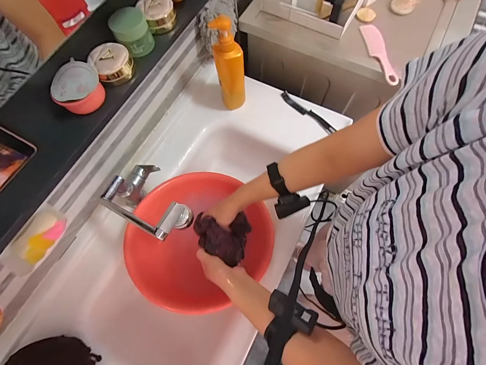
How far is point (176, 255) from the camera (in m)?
0.581
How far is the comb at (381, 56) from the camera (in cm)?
64.2
